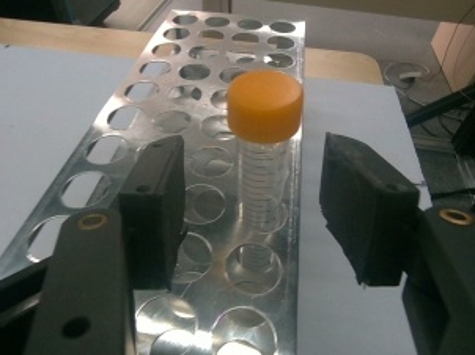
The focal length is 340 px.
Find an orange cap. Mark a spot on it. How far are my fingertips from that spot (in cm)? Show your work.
Where the fingertips would meet: at (256, 192), depth ≈ 11.2 cm
Orange cap: at (265, 91), depth ≈ 9.1 cm
Ahead = object depth − fingertip depth = 9.1 − 11.2 = -2.1 cm
Right of the fingertips ≈ 0.1 cm
Down from the fingertips ≈ -2.9 cm
Distance = √(ahead² + right² + down²) = √((-2.1)² + 0.1² + (-2.9)²) = 3.6 cm
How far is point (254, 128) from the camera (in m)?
0.091
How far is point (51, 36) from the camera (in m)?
0.418
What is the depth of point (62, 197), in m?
0.130
